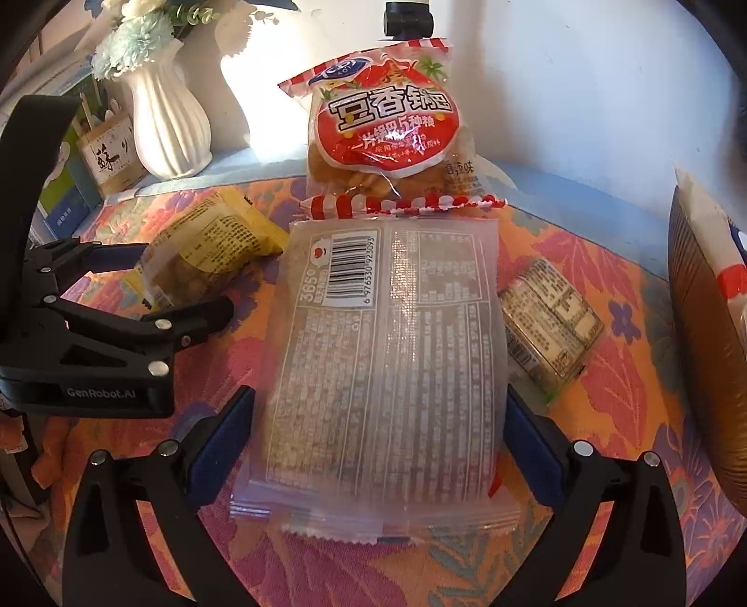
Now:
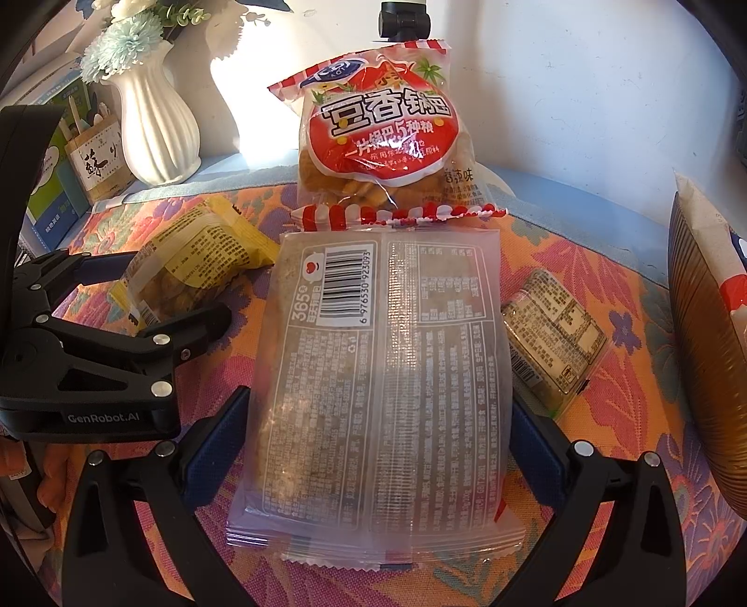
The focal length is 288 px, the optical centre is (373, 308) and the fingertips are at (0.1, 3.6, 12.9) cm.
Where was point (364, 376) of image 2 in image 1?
[366, 352]
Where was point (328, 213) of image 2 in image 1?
[335, 202]
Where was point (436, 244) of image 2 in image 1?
[436, 231]
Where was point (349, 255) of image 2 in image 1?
[354, 241]
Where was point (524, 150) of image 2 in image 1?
[526, 144]
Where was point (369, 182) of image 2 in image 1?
[373, 174]
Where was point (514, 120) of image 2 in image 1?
[515, 115]
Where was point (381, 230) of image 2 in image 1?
[385, 219]
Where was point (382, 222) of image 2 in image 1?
[387, 211]
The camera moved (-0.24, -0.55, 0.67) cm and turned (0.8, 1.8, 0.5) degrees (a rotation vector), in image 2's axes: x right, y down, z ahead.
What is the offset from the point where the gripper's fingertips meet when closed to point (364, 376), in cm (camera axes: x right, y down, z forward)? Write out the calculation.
In image 1: (366, 352)
Lens distortion: small
With the camera's turn undone = (366, 352) rotated by (-0.8, -1.8, -0.5) degrees = (357, 356)
Disparity in y = 356 − 376 = -20 px
Pixels from centre = 356 − 308 = 48 px
Depth = (focal length × move down − pixels from centre × move ahead) ÷ disparity = (288 × (-0.55) − 48 × 0.67) ÷ (-20) = (-158.4 − 32.16) ÷ (-20) = -190.56 ÷ (-20) = 9.5 cm
Right of the camera = (x − centre x) × depth ÷ focal length = (364 − 373) × 9.5 ÷ 288 = -0.3 cm
Down from the camera = (y − centre y) × depth ÷ focal length = (376 − 308) × 9.5 ÷ 288 = 2.2 cm
From the fingertips = (right, down, depth) − fingertips = (-0.3, 2.2, 9.5) − (0.1, 3.6, 12.9) = (-0.4, -1.4, -3.4) cm
Between the fingers? no
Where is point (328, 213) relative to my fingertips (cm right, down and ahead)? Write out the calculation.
In image 1: (335, 202)
Lens distortion: small
With the camera's turn undone = (335, 202) rotated by (-0.8, -1.8, -0.5) degrees = (325, 206)
Disparity in y = 206 − 213 = -7 px, too small to triangulate
Depth by eye ≈ 13.3 cm
Right of the camera ≈ -2.2 cm
Down from the camera ≈ -4.6 cm
From the fingertips = (right, down, depth) − fingertips = (-2.2, -4.6, 13.3) − (0.1, 3.6, 12.9) = (-2.3, -8.2, 0.4) cm
Between the fingers? no
